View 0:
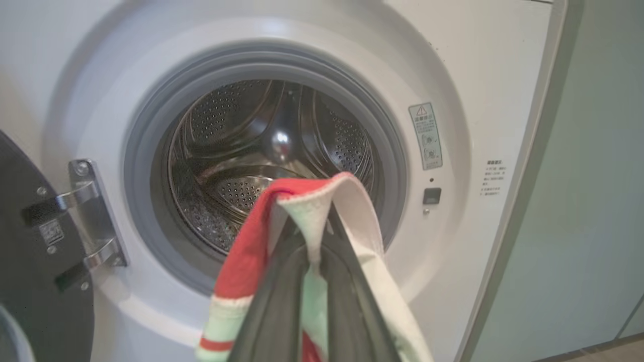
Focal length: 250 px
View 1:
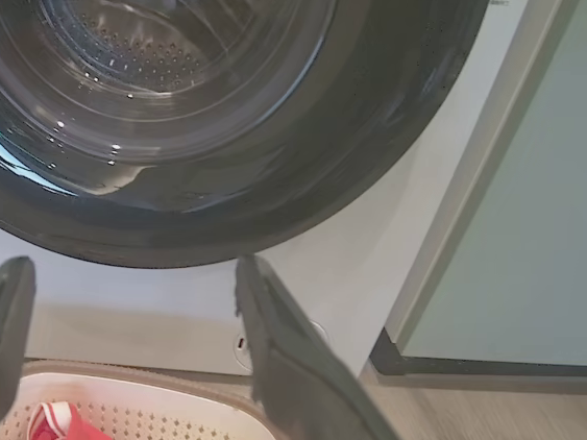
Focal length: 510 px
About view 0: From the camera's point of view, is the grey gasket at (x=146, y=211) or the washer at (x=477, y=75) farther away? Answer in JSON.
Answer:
{"value": "grey gasket"}
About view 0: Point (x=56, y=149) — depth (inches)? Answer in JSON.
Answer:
{"value_in": 10.0}
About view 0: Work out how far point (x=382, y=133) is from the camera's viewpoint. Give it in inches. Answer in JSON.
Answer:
{"value_in": 11.0}
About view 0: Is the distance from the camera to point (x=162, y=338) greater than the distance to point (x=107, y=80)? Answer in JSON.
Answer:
{"value": true}
